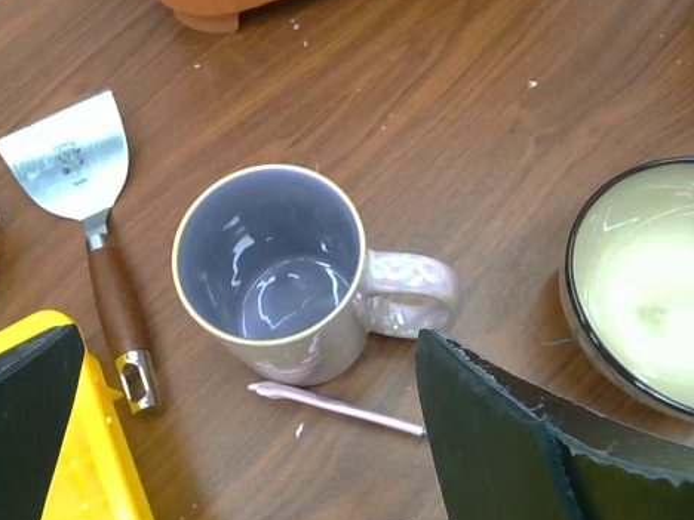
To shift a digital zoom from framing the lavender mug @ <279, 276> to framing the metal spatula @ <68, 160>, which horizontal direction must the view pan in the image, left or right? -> Left.
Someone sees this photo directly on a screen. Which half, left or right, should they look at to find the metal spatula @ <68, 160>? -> Left.
